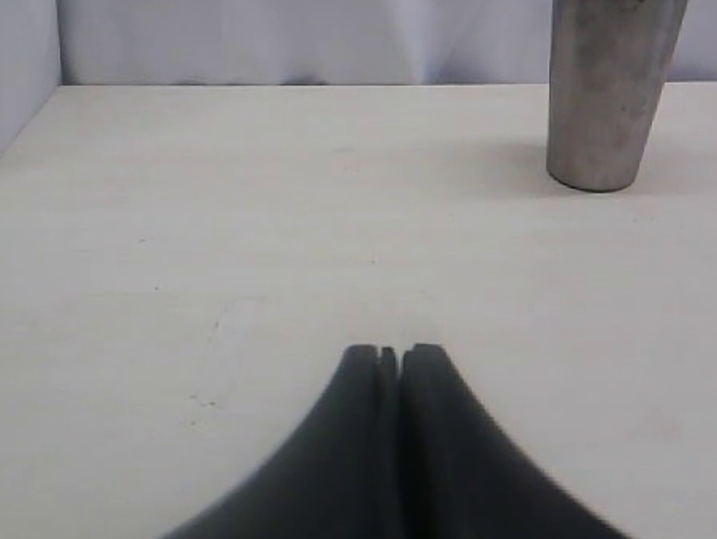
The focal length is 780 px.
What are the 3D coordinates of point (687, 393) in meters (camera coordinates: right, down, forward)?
(0.155, 0.058, 0.363)

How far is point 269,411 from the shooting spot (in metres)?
0.364

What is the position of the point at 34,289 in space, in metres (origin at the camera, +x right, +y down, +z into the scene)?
(-0.177, 0.010, 0.443)

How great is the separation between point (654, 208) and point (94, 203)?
1.188ft

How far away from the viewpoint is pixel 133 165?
0.557m

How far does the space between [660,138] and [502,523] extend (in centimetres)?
56.0

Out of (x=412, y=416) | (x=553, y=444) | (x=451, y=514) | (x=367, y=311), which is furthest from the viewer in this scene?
(x=367, y=311)

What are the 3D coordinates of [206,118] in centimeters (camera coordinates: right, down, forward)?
(-11.9, -11.9, 61.7)

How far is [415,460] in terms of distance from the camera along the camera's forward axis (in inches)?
3.62

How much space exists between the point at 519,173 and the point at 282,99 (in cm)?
22.0

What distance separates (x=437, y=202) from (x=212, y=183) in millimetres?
153

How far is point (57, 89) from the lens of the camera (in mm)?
667

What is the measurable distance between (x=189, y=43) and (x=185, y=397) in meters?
0.379

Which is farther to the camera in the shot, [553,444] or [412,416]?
[553,444]

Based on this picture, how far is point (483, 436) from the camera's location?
8.7 cm

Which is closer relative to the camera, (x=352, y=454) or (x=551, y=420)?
(x=352, y=454)

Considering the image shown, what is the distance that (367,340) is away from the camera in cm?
40.1

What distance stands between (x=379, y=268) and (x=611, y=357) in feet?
0.456

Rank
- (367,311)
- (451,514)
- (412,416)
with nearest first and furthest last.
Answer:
1. (451,514)
2. (412,416)
3. (367,311)

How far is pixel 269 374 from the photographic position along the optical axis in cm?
38.3

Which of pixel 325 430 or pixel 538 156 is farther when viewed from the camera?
pixel 538 156

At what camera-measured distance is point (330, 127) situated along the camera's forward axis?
600 millimetres

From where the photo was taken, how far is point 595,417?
0.352 metres
